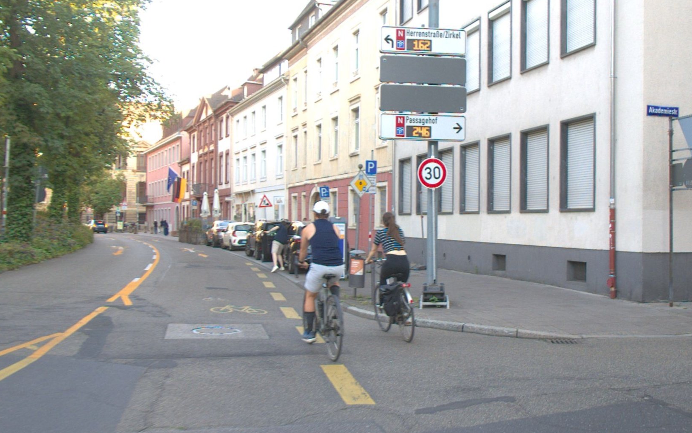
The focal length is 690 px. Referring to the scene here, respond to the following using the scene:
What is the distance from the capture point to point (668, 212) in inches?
527

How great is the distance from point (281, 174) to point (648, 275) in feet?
114

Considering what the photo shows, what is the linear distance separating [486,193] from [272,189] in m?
29.2

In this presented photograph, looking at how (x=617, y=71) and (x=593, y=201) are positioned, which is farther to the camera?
(x=593, y=201)

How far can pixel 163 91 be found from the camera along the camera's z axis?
27.5m

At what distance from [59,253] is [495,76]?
16577 mm

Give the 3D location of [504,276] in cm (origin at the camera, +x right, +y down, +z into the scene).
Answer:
(434, 157, 1861)

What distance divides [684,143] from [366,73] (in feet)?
61.5

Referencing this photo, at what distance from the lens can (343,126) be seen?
33556 millimetres

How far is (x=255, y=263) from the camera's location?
89.7 feet

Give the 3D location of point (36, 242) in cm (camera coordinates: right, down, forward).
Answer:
(-1037, 82, 2341)

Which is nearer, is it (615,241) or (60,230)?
(615,241)

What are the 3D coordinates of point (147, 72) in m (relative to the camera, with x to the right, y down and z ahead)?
(-7.65, -5.29, 26.78)

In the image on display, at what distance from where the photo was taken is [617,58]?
1402 centimetres

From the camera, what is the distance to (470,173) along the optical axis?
69.3 feet

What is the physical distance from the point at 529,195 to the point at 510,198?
109cm

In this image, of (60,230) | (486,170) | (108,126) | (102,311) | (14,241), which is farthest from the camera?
(108,126)

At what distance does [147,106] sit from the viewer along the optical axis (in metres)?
27.0

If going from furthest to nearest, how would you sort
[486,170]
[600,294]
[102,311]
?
1. [486,170]
2. [600,294]
3. [102,311]

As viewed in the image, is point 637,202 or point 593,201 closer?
point 637,202

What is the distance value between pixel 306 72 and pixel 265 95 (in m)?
9.08

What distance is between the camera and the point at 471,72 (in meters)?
21.1

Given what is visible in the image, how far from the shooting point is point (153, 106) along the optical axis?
27824 millimetres
